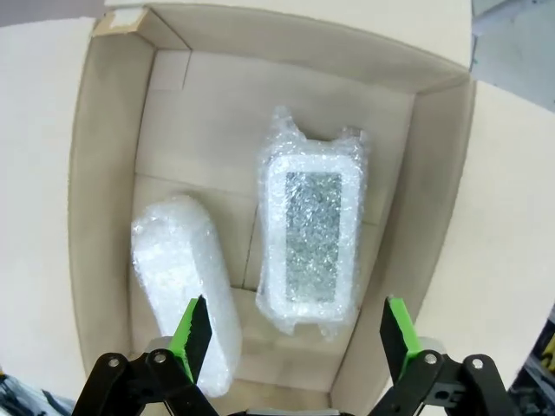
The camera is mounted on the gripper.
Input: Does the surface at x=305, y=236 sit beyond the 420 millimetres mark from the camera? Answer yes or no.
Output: No
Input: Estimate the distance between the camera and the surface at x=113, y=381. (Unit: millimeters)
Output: Looks like 77 millimetres.
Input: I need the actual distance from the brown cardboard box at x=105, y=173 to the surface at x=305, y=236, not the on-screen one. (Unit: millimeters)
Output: Somewhere around 169 millimetres.
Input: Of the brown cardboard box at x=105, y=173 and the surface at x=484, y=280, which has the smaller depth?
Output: It looks like the surface at x=484, y=280 is nearer.
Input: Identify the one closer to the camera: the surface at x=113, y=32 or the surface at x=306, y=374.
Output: The surface at x=113, y=32, by the look of it.
